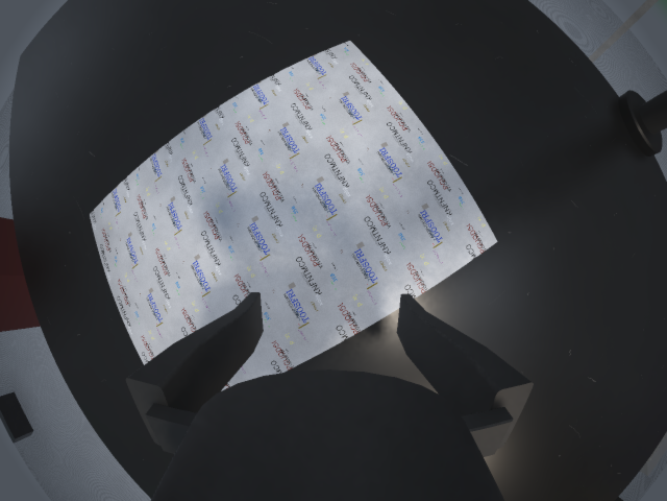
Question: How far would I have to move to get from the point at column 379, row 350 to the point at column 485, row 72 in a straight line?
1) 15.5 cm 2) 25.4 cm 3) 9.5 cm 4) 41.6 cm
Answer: 2

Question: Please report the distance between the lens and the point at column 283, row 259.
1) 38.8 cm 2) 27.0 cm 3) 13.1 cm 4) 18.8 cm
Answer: 4

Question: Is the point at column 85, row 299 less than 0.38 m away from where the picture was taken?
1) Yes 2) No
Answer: 1

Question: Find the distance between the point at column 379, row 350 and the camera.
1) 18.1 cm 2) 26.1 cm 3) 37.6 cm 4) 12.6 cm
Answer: 1

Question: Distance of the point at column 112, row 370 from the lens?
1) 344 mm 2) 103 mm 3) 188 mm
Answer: 3

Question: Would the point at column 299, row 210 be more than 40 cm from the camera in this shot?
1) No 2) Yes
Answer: 1

